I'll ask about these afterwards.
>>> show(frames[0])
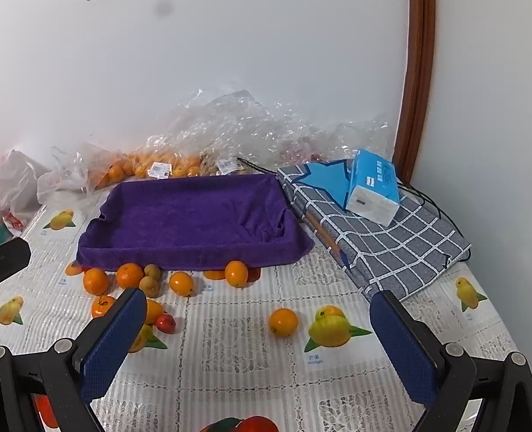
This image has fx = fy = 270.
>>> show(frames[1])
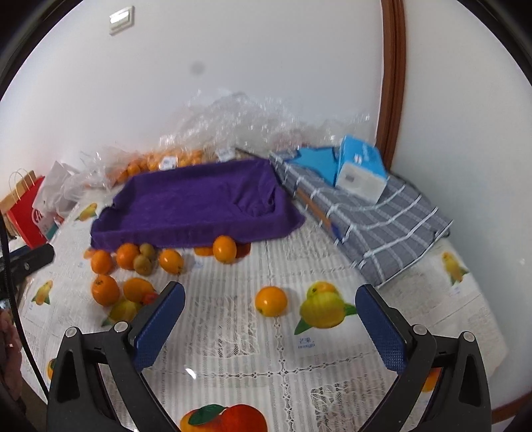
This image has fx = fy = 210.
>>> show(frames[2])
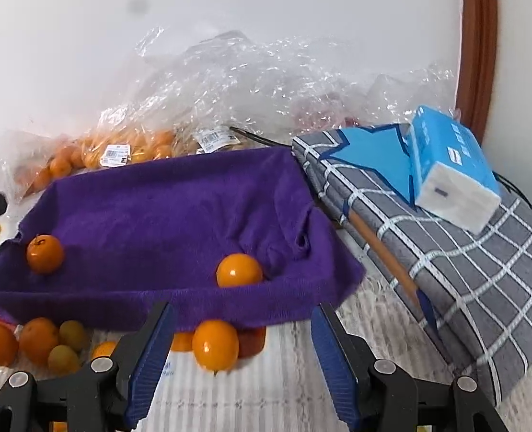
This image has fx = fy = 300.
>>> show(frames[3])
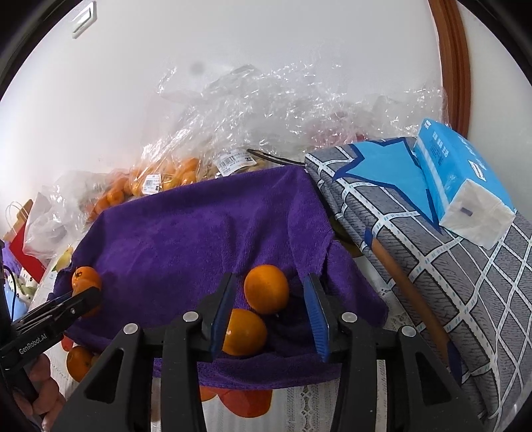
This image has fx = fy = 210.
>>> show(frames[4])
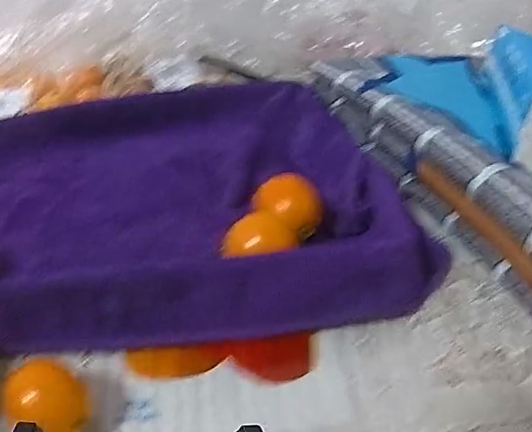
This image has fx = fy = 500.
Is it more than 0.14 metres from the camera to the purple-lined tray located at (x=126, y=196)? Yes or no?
Yes
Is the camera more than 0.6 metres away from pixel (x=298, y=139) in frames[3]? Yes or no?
No
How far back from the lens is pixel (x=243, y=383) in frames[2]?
About 0.175 metres
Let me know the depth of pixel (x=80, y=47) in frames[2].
About 0.384 metres
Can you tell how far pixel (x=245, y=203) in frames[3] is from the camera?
About 0.241 metres
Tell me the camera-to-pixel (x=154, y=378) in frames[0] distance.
About 0.236 metres
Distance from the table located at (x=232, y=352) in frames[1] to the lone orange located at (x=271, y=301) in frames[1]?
About 0.067 metres
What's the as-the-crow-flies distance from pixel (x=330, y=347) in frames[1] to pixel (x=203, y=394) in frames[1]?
About 0.137 metres
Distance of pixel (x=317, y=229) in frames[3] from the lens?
About 0.151 metres
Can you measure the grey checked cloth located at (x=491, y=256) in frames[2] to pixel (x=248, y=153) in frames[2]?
About 0.297 metres
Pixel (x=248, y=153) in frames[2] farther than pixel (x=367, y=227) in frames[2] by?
About 0.107 metres
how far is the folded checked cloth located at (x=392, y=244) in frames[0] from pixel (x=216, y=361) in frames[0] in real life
About 0.320 metres
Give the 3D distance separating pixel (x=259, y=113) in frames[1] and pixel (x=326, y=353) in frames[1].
About 0.545 metres
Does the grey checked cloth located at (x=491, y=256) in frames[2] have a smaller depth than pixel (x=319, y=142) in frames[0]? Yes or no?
Yes
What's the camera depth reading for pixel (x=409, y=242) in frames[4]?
About 0.213 metres
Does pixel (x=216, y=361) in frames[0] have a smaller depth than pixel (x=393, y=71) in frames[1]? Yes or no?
Yes
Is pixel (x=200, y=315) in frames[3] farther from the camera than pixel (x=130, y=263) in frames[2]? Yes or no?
No
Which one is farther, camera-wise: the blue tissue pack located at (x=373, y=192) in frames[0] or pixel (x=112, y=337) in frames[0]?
The blue tissue pack located at (x=373, y=192) in frames[0]
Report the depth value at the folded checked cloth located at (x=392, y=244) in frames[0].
About 0.405 metres
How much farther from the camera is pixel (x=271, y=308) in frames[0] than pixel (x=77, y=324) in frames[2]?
0.141 metres
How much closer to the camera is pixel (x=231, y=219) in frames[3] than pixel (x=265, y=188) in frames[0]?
0.286 metres
